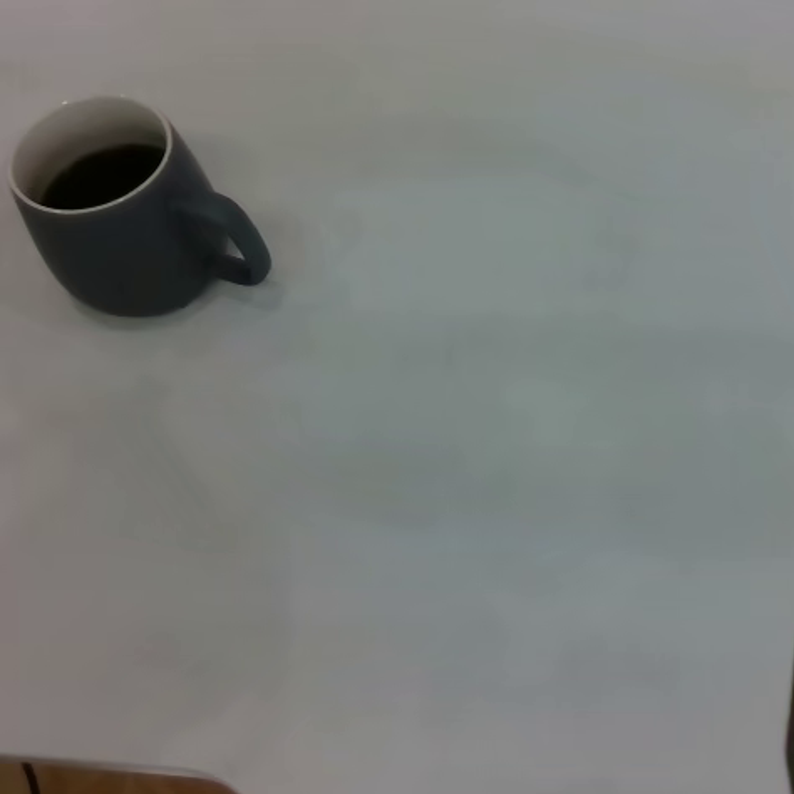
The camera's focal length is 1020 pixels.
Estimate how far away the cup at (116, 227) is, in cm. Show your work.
Real span ≈ 9.9 cm
Edges: (57, 277), (197, 162)
Span in the image = sqrt((197 - 57)^2 + (277 - 162)^2) = 181 px
Distance = focal length * real span / span in the image = 1020 * 9.9 / 181 = 55.8 cm
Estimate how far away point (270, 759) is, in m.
0.457
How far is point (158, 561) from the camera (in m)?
0.504
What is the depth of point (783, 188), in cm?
62.4
